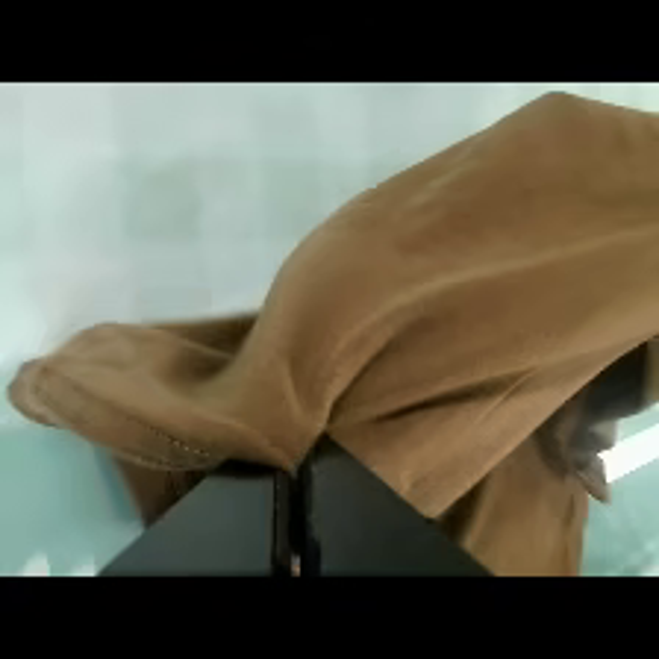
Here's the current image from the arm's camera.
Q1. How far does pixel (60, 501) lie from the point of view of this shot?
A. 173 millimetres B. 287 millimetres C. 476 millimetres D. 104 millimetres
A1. B.

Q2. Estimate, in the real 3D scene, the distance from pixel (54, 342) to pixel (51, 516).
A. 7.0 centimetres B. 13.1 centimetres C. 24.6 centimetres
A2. A.

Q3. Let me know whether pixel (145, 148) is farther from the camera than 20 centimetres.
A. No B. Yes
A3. B.

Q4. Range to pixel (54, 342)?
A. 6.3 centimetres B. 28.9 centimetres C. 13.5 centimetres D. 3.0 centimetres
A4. B.

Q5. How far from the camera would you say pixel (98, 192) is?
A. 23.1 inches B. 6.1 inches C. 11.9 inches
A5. C.

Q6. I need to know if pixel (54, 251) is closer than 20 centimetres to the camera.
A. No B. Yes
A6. A.

